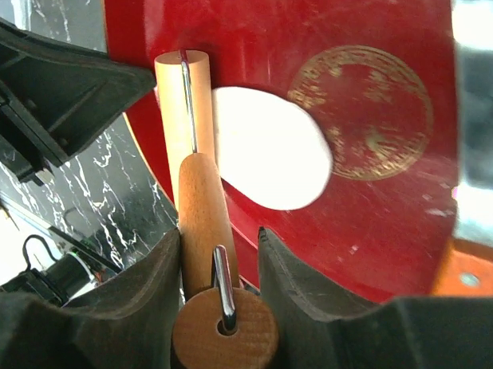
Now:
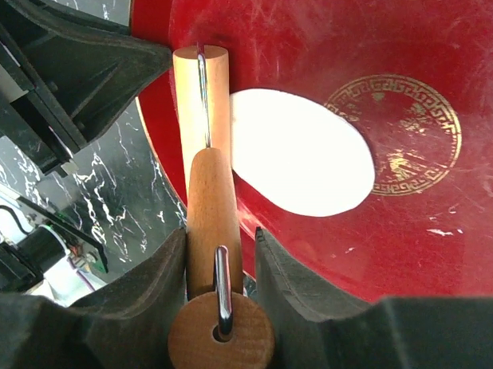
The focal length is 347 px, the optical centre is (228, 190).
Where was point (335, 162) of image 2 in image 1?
[313, 152]
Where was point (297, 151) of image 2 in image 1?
[275, 145]
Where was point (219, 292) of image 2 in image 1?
moved
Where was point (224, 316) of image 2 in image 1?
moved
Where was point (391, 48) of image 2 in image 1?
[336, 19]
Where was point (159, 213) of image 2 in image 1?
hidden
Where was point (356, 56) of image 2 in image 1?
[305, 35]
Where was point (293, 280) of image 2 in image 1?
on the gripper
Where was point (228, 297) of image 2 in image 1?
moved
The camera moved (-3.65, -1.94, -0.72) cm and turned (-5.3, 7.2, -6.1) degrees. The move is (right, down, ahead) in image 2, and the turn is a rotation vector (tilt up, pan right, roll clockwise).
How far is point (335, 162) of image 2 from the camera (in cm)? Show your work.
In image 1: (313, 152)
Lens distortion: small
Without the rotation = (313, 152) rotated by (5.3, -7.2, 6.1) degrees = (274, 127)
Parallax in x = 274 - 335 = -61 px
Pixels from centre = 274 - 228 = 46 px
Depth = (focal length × move right - pixels from centre × move ahead) / parallax = (347 × (-3.65) - 46 × (-0.72)) / (-61) = (-1266.55 - (-33.12)) / (-61) = -1233.43 / (-61) = 20.2 cm
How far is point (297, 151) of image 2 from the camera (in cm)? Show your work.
In image 1: (275, 145)
Lens distortion: small
Without the rotation = (275, 145) rotated by (5.3, -7.2, 6.1) degrees = (238, 116)
Parallax in x = 238 - 297 = -59 px
Pixels from centre = 238 - 228 = 10 px
Depth = (focal length × move right - pixels from centre × move ahead) / parallax = (347 × (-3.65) - 10 × (-0.72)) / (-59) = (-1266.55 - (-7.2)) / (-59) = -1259.35 / (-59) = 21.3 cm
